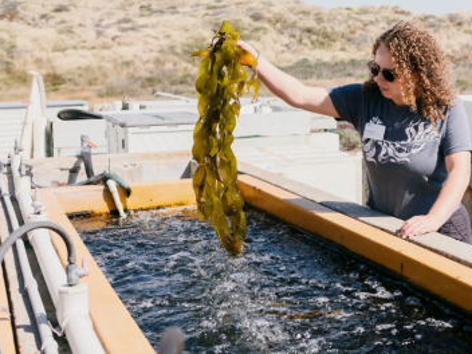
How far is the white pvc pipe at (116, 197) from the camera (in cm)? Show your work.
Opposite edges: (109, 179), (124, 218)
Real size ≈ 28.5 cm
Size in the image = sqrt((124 - 109)^2 + (218 - 179)^2) = 42 px
Focal length ≈ 760 px
Depth = focal length * real size / size in the image = 760 * 28.5 / 42 = 515.7 cm
